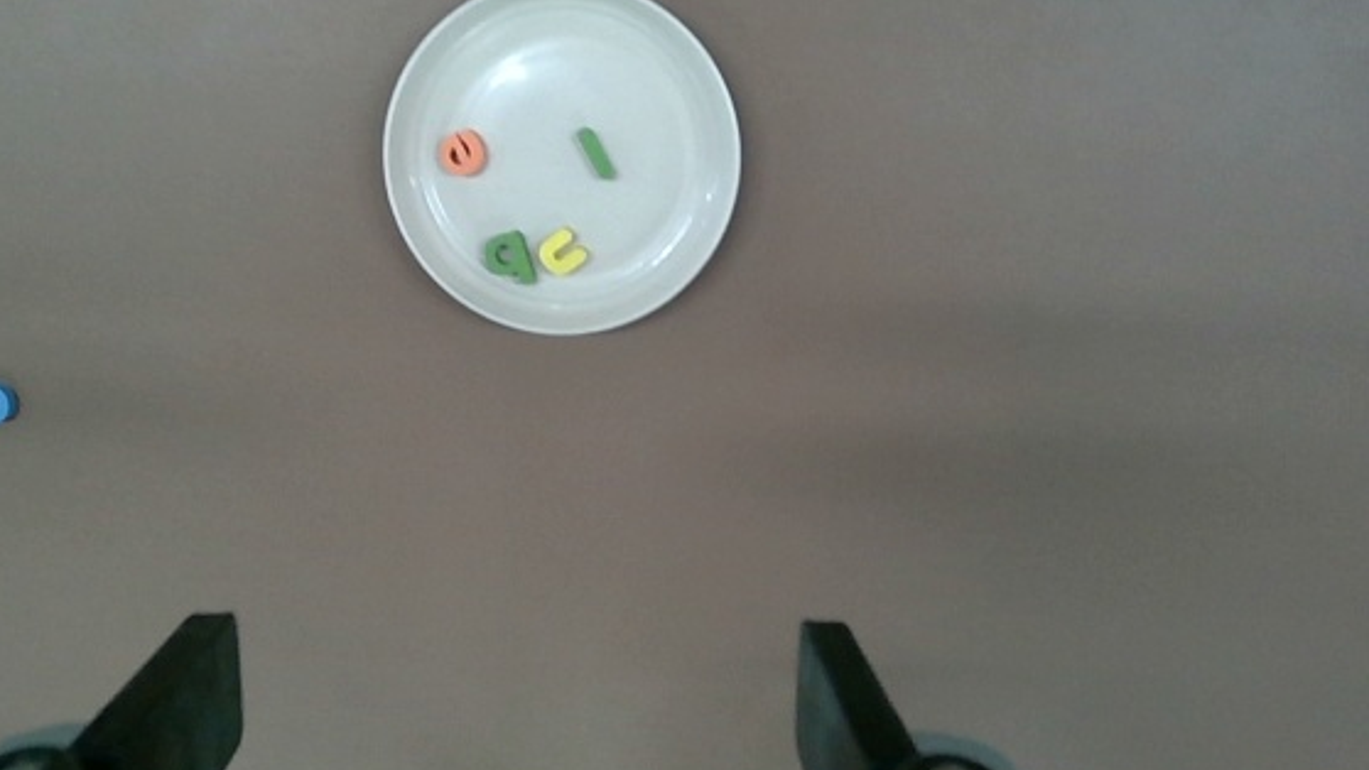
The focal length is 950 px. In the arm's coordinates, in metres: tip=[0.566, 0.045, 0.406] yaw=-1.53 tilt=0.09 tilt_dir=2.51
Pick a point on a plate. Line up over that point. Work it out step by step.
Plate: at (592, 101)
Going straight down, the gripper lands at: (602, 270)
Gap right in the picture ≈ -0.004 m
Gap up in the picture ≈ 0.097 m
Picture right, in the arm's axes = (cos(yaw), sin(yaw)) = (cos(-1.53), sin(-1.53)) = (0.041, -0.999)
Picture up, in the arm's axes = (-sin(yaw), cos(yaw)) = (0.999, 0.041)
Move = gap right × picture right + gap up × picture up = -0.004 × (0.041, -0.999) + 0.097 × (0.999, 0.041) = (0.097, 0.008) m
New position = tip + move = (0.566, 0.045) + (0.097, 0.008) = (0.663, 0.053) m
Length of the move = √(0.097² + 0.008²) = 0.097 m
Lined up to begin with (within 0.02 m)? 0.097 ≥ 0.02, so no
